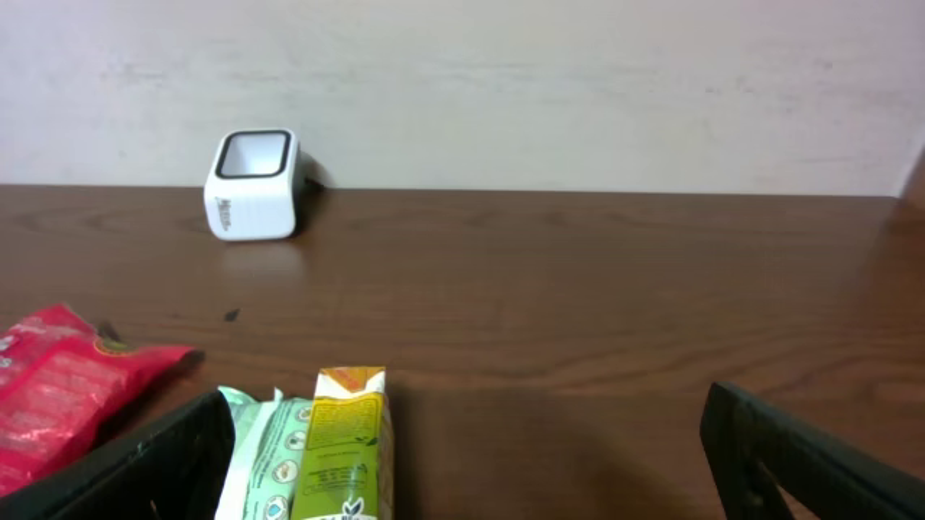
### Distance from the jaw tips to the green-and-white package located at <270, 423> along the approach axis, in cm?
Around 12.2 cm to go.

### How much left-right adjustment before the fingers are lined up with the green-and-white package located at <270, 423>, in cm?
I'd say 10.3 cm to the left.

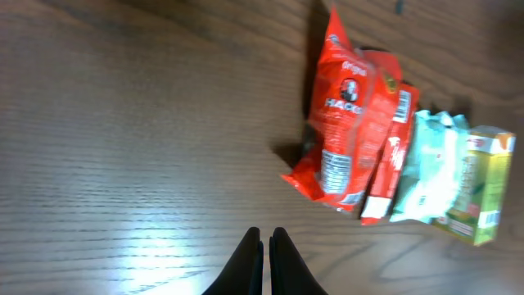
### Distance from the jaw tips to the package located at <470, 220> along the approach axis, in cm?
Around 16.8 cm to go.

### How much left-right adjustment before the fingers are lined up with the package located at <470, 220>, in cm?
I'd say 24.1 cm to the right.

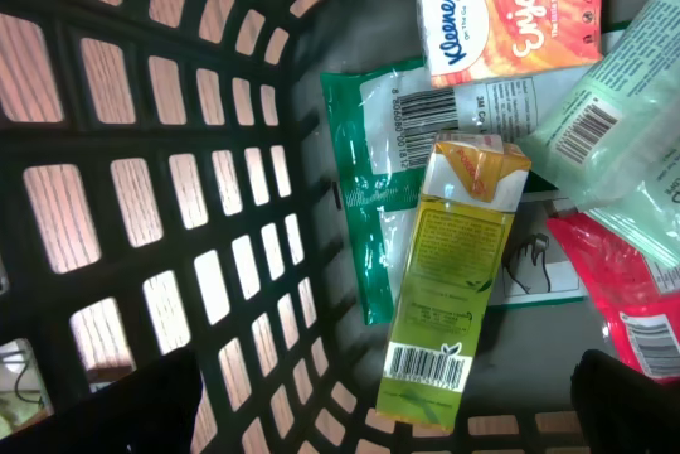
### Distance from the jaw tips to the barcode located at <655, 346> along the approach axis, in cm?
Around 8.1 cm to go.

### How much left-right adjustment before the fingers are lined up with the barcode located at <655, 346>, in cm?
I'd say 13.3 cm to the right.

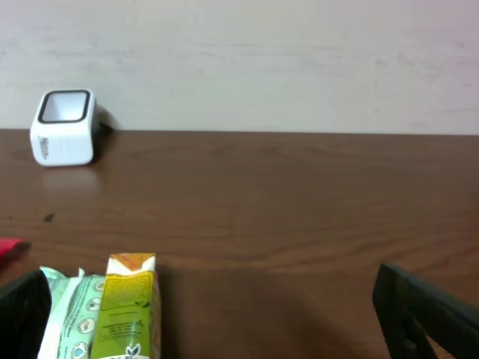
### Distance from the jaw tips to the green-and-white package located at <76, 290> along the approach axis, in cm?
Around 12.4 cm to go.

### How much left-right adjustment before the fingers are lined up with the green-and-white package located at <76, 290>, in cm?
I'd say 10.4 cm to the left.

